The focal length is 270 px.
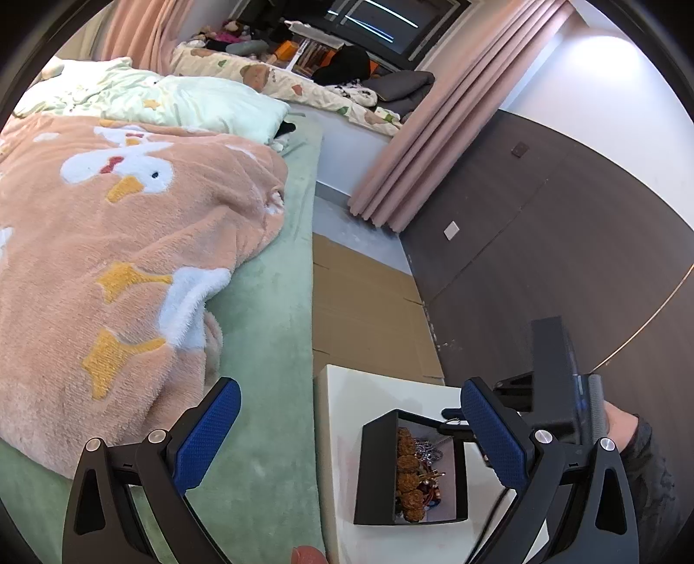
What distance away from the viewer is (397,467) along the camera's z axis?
196mm

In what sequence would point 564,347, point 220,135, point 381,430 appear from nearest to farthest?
point 564,347, point 381,430, point 220,135

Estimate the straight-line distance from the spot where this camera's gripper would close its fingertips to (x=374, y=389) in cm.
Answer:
21.0

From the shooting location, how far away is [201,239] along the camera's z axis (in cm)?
24.9

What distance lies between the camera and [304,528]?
175 mm

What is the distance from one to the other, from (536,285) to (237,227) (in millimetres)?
1000

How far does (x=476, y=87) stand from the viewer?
98.8 centimetres

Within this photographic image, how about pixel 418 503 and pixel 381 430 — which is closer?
pixel 418 503

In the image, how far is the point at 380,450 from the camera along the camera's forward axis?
0.226 metres

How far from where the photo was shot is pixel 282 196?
0.445 m

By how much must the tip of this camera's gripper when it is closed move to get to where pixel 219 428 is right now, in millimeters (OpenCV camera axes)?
(-50, 14, -44)

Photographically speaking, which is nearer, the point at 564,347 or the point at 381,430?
the point at 564,347

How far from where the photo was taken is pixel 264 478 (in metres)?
0.192

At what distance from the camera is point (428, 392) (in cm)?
37.1

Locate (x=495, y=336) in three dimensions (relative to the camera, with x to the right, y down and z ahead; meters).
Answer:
(0.586, 0.140, 0.951)

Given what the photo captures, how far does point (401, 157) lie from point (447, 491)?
152.5 cm

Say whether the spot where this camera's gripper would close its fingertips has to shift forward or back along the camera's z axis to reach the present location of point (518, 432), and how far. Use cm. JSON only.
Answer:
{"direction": "back", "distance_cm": 6.3}

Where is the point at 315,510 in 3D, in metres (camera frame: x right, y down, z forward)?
(-0.031, 0.196, 0.193)

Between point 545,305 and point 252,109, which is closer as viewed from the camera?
point 252,109

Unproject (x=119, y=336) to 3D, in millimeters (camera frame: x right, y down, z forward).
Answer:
(-156, 24, 131)

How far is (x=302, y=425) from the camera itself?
0.817 ft

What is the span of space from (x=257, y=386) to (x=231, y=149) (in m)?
0.344

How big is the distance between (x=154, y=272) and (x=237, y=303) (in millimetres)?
130

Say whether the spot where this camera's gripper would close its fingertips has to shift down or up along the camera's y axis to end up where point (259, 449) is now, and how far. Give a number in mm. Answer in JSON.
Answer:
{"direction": "down", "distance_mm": 100}

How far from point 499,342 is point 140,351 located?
1081 mm

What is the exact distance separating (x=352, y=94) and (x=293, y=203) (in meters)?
1.322

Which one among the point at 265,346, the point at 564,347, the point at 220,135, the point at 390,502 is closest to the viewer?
the point at 564,347
